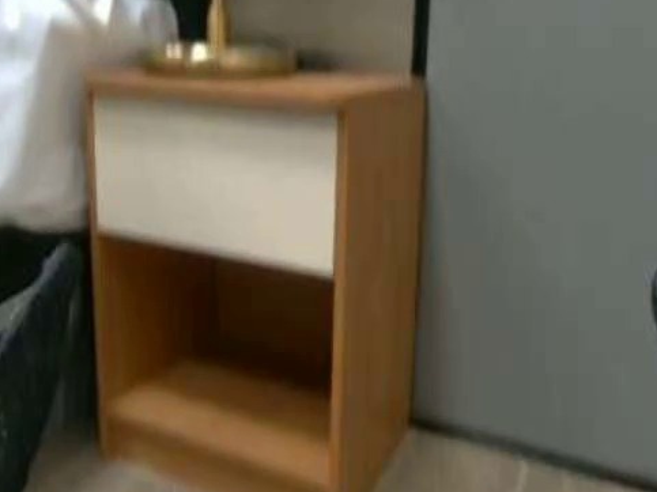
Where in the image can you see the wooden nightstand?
(261, 283)

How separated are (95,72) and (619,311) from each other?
720 millimetres

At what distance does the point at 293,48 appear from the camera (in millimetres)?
1015

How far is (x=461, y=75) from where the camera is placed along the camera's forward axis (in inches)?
36.52

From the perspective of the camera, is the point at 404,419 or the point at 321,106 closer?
the point at 321,106

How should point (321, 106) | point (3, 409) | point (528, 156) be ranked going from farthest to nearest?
point (528, 156), point (321, 106), point (3, 409)

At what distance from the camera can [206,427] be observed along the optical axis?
0.892 meters

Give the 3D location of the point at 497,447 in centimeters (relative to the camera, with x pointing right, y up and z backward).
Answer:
(25.5, -22.9, -99.3)

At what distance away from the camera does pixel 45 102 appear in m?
0.786

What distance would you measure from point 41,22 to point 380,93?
39.9cm

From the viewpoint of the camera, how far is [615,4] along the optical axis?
83.5 centimetres

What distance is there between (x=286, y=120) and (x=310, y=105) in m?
0.040

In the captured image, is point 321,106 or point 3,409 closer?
point 3,409

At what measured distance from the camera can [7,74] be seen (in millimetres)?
745

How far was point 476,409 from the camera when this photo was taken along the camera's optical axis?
1.000 m

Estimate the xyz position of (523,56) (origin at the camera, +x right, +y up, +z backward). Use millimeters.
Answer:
(256, 186, -890)

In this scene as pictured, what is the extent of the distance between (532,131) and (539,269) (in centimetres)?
14.3

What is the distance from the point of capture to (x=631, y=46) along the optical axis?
0.835m
